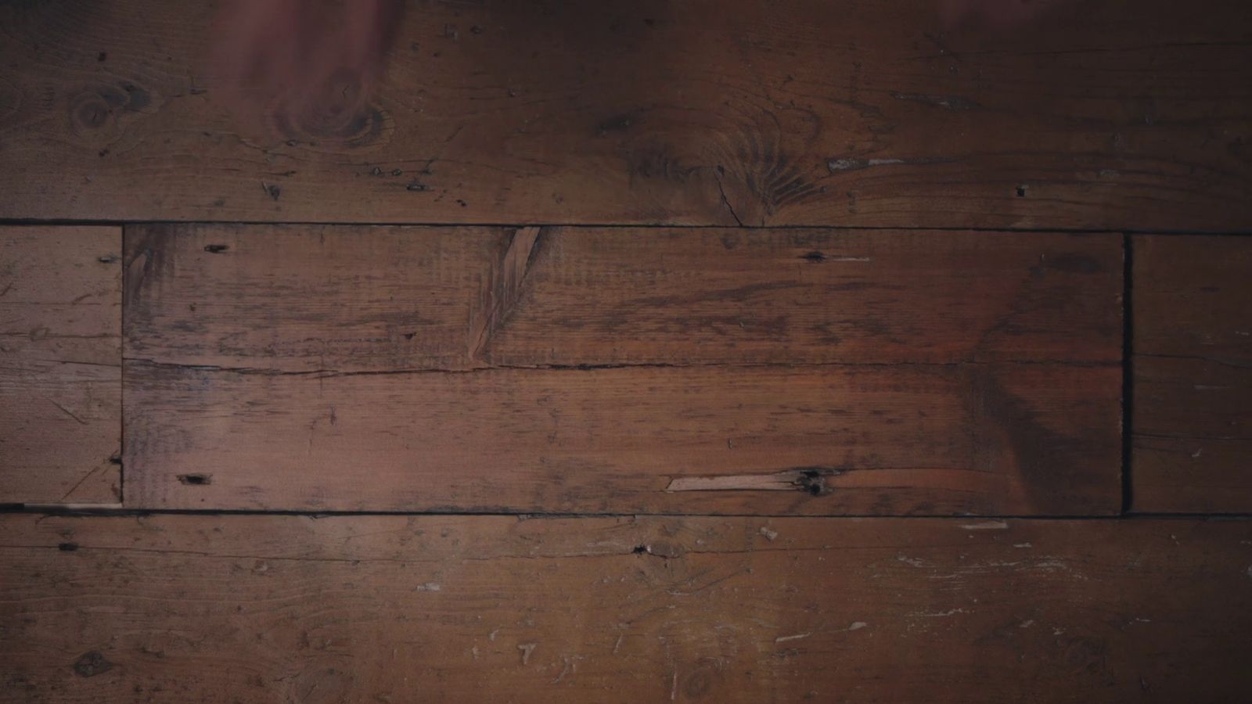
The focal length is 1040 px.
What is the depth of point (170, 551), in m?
0.656
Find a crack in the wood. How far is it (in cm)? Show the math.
Pixel: (626, 364)
Edges: (131, 357), (1114, 364)
Span in pixels = √((1114 − 131)² + (364 − 357)²) = 983 px
Actual span ≈ 62.4 cm
Depth = focal length × actual span ÷ span in pixels = 1040 × 62.4 ÷ 983 = 66.0 cm
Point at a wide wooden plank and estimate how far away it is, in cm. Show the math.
Pixel: (621, 368)
Edges: (125, 353), (1117, 376)
Span in pixels = √((1117 − 125)² + (376 − 353)²) = 992 px
Actual span ≈ 62.9 cm
Depth = focal length × actual span ÷ span in pixels = 1040 × 62.9 ÷ 992 = 65.9 cm
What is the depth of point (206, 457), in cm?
65.4
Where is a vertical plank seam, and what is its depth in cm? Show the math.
Pixel: (1127, 374)
Edges: (1124, 514), (1127, 233)
Span in pixels = √((1127 − 1124)² + (514 − 233)²) = 281 px
Actual span ≈ 18.0 cm
Depth = focal length × actual span ÷ span in pixels = 1040 × 18.0 ÷ 281 = 66.6 cm
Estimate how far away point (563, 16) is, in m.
0.657
